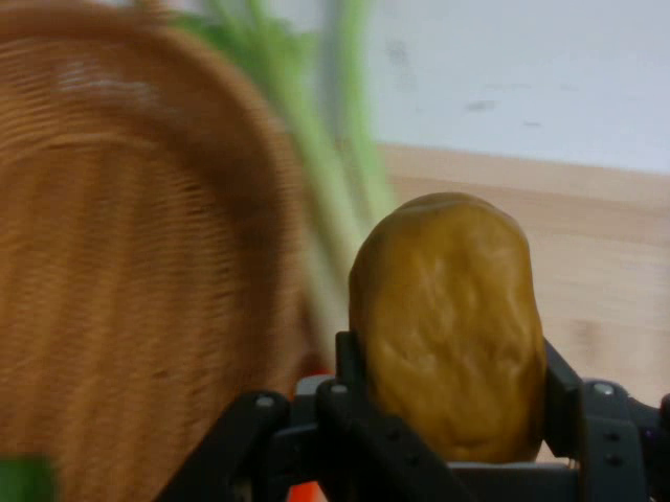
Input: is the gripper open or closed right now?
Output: it's closed around a yellow-brown, potato-like object.
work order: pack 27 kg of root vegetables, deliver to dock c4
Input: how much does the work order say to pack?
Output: 27 kg
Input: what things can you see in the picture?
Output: a yellow-brown potato-like item, a brown basket, green stalks, a bit of something red, something dark green in the corner, a wooden surface and black gripper jaws
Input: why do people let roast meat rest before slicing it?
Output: resting helps the meat hold on to its juices when you cut it.
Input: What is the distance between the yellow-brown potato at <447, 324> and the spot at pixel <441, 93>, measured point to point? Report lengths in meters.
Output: 0.300
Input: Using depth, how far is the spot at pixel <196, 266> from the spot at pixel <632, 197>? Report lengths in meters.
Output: 0.263
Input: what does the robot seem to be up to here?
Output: it seems to be picking up or moving a potato-like item next to a brown basket.
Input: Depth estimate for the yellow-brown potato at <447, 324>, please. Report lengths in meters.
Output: 0.145
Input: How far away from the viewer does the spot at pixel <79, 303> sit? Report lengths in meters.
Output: 0.349
